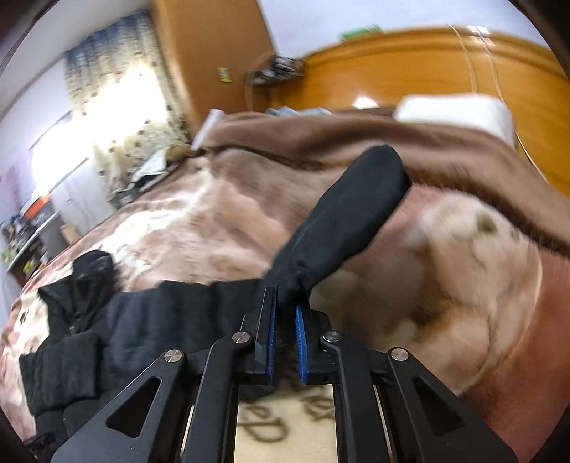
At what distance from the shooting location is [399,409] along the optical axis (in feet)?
0.138

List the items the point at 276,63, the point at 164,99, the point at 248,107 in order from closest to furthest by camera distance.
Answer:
the point at 276,63 < the point at 248,107 < the point at 164,99

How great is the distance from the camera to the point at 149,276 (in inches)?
15.57

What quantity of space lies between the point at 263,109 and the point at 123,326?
3.904 feet

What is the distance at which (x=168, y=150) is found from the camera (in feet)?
4.578

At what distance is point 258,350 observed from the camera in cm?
7.1

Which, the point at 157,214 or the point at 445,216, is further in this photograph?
the point at 157,214

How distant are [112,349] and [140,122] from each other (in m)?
1.847

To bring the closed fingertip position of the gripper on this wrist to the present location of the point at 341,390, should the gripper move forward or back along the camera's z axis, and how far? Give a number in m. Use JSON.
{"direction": "back", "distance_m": 0.079}

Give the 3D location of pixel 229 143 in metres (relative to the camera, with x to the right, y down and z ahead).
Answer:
(-0.146, -0.259, 0.541)

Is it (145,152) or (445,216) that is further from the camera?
(145,152)

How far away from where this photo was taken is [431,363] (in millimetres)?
131

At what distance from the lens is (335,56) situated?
0.590 meters

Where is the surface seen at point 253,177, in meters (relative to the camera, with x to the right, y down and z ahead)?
(-0.068, -0.136, 0.468)

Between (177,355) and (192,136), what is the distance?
1.857 meters

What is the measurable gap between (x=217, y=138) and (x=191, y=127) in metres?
1.240

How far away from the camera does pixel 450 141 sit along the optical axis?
0.823ft

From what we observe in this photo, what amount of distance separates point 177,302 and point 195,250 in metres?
0.184

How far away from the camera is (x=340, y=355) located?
0.210 ft

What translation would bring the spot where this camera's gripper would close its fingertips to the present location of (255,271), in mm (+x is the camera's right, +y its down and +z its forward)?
(-43, 11, 190)

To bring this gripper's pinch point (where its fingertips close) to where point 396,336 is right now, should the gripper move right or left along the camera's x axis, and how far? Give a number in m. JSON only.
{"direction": "right", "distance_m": 0.097}

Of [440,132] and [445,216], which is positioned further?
[440,132]

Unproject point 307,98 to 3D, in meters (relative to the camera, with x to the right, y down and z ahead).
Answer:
(0.105, -0.616, 0.816)

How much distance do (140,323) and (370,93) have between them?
818 mm

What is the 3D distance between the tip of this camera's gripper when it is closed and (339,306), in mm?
102

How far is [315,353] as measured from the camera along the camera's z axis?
0.070 meters

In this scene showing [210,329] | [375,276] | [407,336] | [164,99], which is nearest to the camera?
[407,336]
